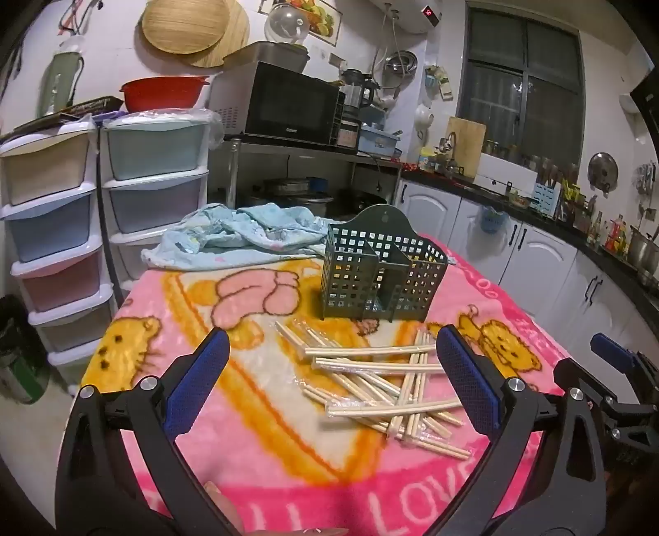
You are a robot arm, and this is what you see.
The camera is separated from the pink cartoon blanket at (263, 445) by 7.0 inches.
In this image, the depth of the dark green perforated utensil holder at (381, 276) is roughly 14.0 inches.
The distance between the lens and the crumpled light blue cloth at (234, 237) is 19.0 inches.
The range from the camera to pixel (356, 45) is 48.2 inches.
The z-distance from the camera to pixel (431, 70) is 57.4 inches.
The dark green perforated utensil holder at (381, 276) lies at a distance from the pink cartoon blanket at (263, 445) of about 10.3 inches.
